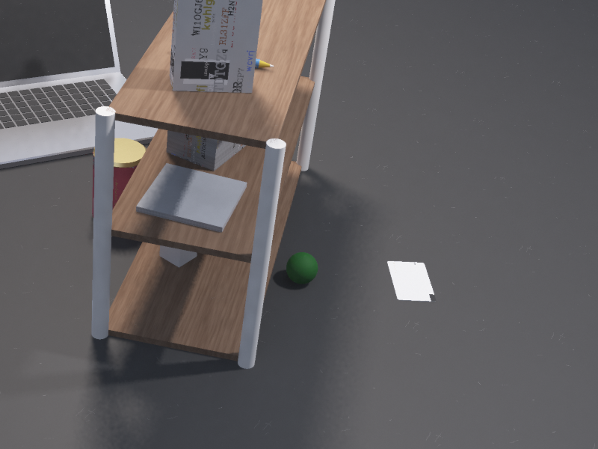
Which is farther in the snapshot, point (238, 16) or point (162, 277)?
point (162, 277)

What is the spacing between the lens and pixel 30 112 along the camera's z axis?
1593mm

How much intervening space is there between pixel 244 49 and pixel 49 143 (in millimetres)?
557

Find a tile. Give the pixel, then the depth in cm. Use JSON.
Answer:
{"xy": [192, 197], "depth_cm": 117.9}

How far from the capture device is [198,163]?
1.253 meters

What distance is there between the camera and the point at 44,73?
168.3 cm

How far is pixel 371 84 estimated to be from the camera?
1.872m

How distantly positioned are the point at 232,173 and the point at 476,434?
1.417 ft

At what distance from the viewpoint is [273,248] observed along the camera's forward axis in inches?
54.48

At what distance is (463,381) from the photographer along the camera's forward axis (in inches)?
48.19

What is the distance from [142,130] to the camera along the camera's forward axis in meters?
1.595

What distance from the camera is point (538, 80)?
1.985m

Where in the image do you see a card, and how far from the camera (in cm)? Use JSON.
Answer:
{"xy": [411, 281], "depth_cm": 137.6}

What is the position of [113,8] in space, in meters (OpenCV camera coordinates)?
(-0.373, -0.434, 1.999)

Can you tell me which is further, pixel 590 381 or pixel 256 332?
pixel 590 381

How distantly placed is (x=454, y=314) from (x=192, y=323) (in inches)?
13.91

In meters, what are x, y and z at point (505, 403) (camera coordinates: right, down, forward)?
(0.250, 0.216, 1.201)

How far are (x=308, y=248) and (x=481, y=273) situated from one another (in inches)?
9.83

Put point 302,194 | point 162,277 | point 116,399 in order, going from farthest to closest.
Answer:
point 302,194
point 162,277
point 116,399
